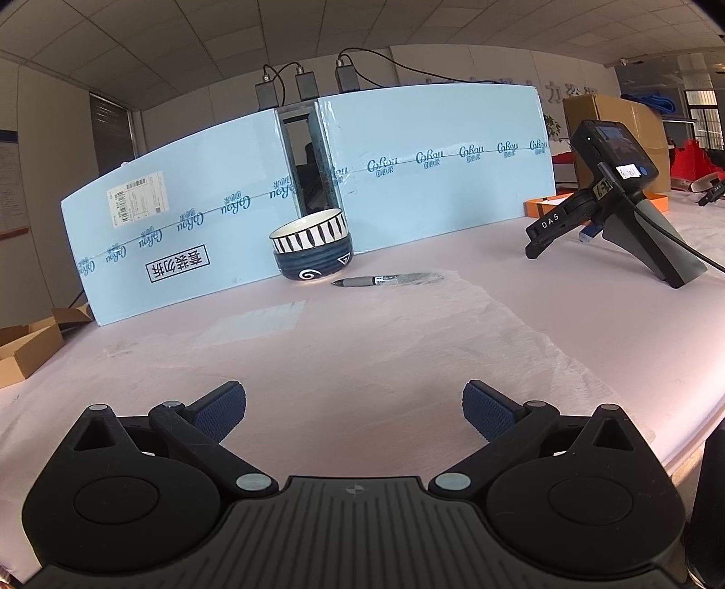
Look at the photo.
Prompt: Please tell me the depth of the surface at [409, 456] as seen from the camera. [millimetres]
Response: 147

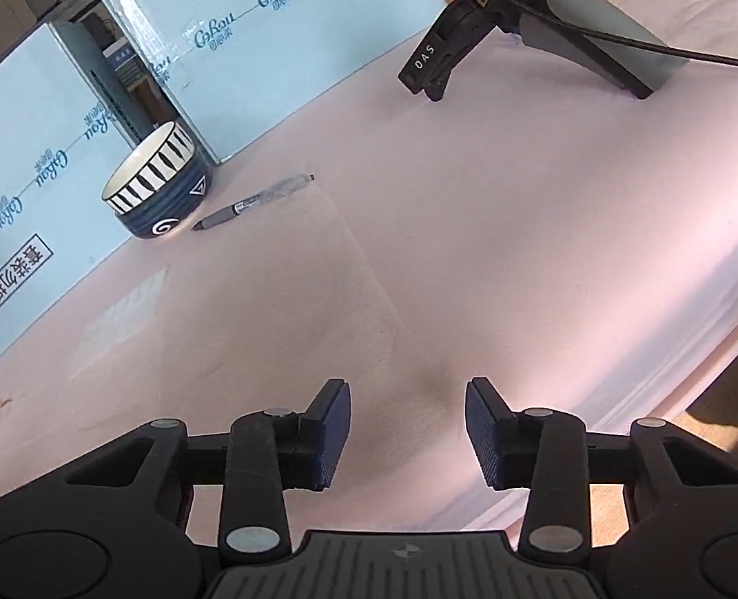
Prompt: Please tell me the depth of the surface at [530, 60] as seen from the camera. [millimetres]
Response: 375

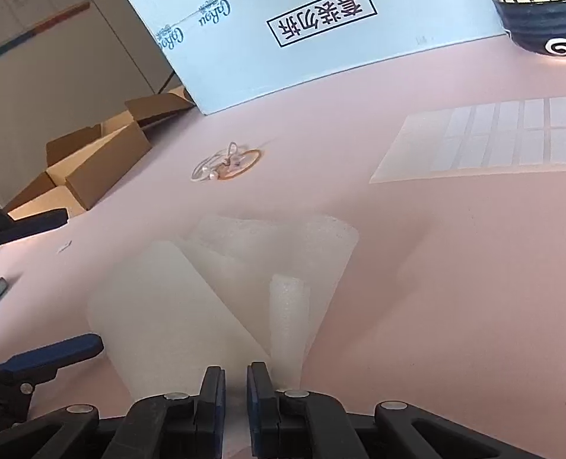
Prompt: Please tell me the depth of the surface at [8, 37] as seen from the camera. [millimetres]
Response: 1608

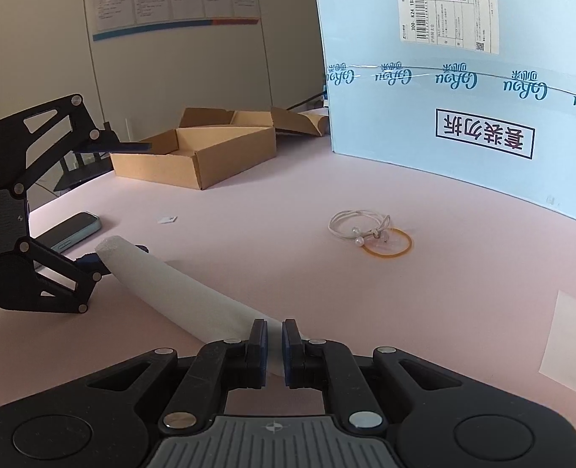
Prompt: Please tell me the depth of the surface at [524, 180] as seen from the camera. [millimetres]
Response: 291

